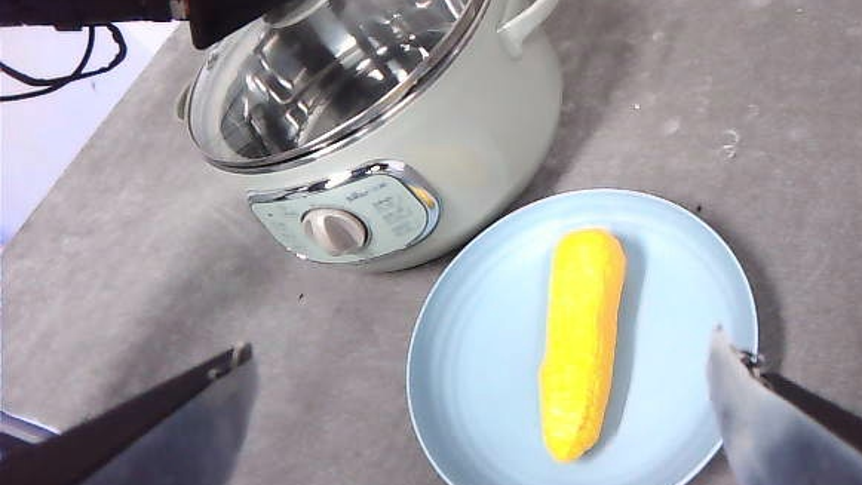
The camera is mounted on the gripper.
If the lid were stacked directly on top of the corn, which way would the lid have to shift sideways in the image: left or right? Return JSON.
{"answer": "right"}
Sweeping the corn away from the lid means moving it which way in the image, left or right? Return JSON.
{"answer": "right"}
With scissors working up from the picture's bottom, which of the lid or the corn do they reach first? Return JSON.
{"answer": "the corn"}
